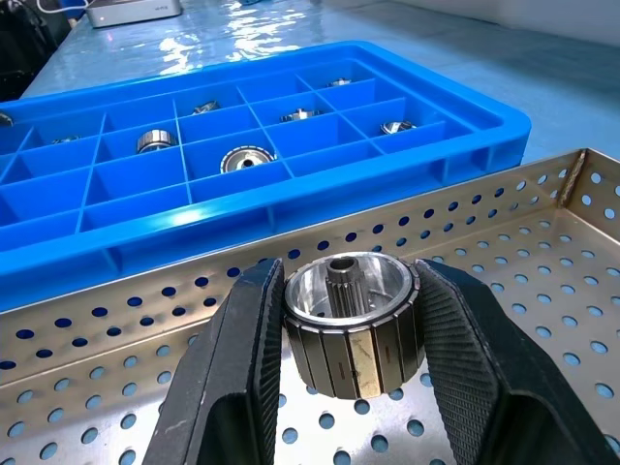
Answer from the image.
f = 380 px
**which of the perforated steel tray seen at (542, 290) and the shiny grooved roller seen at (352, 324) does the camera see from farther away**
The perforated steel tray.

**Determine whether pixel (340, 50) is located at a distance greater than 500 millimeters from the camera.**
No.

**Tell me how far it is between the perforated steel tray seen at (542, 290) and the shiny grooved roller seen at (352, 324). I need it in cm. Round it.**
About 15 centimeters.

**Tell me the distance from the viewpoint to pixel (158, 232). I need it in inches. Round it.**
About 6 inches.

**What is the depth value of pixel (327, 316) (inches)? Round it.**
About 4 inches.

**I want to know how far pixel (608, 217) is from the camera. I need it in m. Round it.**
About 0.21 meters.

